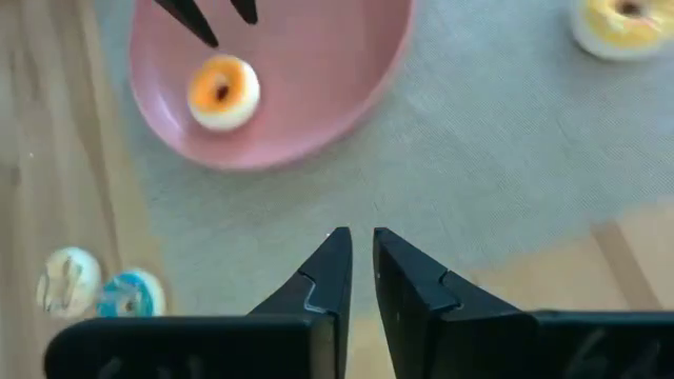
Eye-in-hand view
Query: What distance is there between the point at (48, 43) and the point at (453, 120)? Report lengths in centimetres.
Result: 35.5 cm
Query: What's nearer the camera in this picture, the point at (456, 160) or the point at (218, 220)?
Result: the point at (456, 160)
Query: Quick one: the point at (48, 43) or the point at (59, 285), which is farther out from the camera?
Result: the point at (48, 43)
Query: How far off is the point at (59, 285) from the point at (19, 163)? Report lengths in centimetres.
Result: 13.0 cm
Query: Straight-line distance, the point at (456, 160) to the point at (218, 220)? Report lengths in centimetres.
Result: 15.8 cm
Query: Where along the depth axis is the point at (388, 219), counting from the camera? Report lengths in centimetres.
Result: 20.3 cm
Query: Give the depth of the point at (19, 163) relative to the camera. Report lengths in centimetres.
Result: 29.3 cm
